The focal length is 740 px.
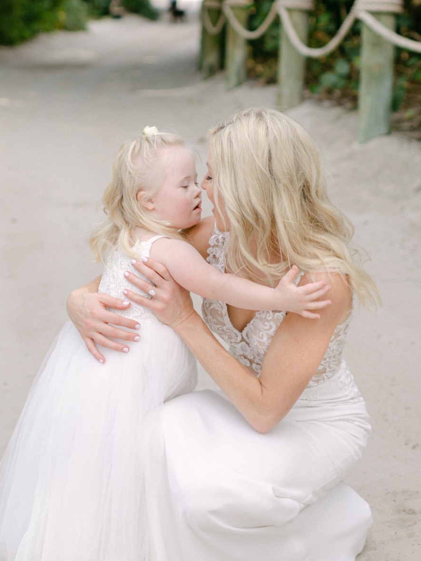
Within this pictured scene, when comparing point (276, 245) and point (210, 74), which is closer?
point (276, 245)

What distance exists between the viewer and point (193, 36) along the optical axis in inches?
818

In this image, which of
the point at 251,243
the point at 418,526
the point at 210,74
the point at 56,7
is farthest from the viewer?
the point at 56,7

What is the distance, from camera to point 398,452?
110 inches

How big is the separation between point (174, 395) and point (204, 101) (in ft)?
21.4

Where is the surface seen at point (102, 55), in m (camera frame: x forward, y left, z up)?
(14.52, 2.09, 4.34)

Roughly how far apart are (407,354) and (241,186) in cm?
188

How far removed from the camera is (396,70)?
6.65 m

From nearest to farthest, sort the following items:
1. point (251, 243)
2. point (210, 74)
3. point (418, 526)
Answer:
1. point (251, 243)
2. point (418, 526)
3. point (210, 74)

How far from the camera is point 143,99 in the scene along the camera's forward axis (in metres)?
8.63

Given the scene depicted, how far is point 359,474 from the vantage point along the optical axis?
105 inches

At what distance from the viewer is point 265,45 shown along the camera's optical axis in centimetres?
798

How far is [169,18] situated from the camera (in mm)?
29496

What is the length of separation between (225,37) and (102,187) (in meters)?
4.89

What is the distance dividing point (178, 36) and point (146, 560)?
20427 millimetres

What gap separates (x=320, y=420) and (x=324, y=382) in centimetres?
11

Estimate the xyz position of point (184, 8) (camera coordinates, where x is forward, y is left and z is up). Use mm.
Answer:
(30645, 1057, 11054)

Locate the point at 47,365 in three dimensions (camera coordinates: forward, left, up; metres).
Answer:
(2.04, 0.45, -0.24)

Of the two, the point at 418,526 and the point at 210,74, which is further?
the point at 210,74

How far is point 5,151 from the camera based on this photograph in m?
6.39

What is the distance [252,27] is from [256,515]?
741 cm

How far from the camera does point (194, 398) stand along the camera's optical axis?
202 centimetres

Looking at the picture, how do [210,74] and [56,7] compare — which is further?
[56,7]
